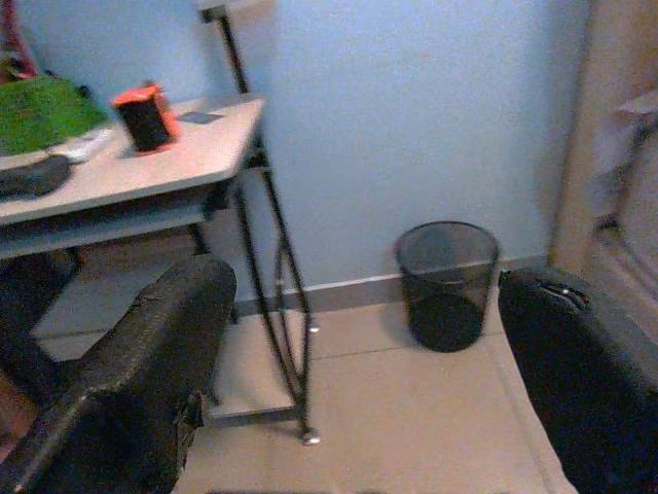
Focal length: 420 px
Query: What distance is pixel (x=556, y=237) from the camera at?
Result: 41.7 inches.
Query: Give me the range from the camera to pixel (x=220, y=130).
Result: 27.2 inches.
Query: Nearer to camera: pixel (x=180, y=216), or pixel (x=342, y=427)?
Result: Pixel (x=180, y=216).
